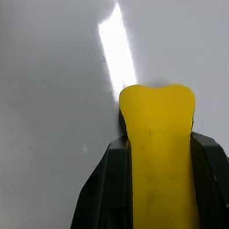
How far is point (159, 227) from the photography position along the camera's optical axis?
7.9 centimetres

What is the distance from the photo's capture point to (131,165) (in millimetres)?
83

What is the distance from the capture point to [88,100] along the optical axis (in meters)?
0.119

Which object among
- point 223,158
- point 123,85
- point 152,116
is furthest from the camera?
point 123,85

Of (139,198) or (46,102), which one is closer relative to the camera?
(139,198)

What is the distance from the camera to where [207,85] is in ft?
0.402

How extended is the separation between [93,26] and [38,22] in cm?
2.8

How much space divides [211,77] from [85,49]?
6.9 cm

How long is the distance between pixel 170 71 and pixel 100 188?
0.079m

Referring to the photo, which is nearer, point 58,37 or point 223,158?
point 223,158

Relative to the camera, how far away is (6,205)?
0.355 feet

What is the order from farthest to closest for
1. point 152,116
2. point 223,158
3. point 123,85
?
point 123,85
point 152,116
point 223,158

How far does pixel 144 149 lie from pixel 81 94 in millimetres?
47

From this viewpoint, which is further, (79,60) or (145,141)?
(79,60)

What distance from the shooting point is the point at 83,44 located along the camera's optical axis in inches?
4.90

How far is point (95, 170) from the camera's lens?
0.076m

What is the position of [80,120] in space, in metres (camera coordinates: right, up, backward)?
(-0.017, -0.003, -0.117)

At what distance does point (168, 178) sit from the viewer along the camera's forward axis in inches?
3.31

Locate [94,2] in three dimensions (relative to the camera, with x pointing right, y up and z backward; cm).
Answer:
(-1.1, 6.1, -12.9)

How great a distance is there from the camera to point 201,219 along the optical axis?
2.98 inches

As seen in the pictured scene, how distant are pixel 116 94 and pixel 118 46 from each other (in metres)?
0.027

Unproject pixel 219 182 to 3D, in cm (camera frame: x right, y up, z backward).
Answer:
(3.0, -1.9, -6.3)

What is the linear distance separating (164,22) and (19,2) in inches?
3.05
